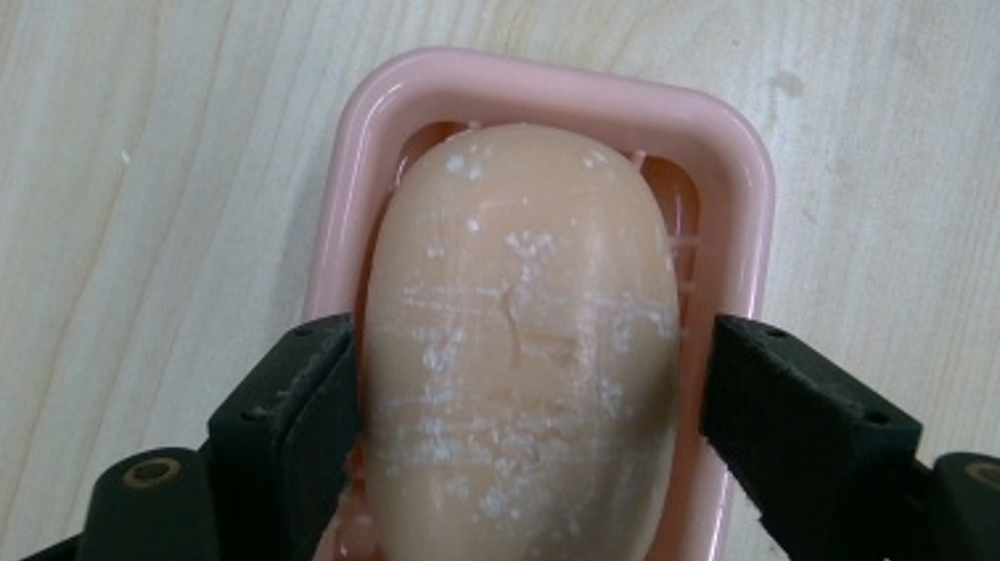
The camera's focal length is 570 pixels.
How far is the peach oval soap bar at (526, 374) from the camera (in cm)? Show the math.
Actual size ≈ 4.8 cm
Edges: (363, 374), (675, 374)
Size in pixels = 675 - 363 = 312 px
Depth = focal length · actual size / size in pixels = 570 · 4.8 / 312 = 8.8 cm
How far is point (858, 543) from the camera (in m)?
0.07
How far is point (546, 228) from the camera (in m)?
0.08
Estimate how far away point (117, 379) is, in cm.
13.7
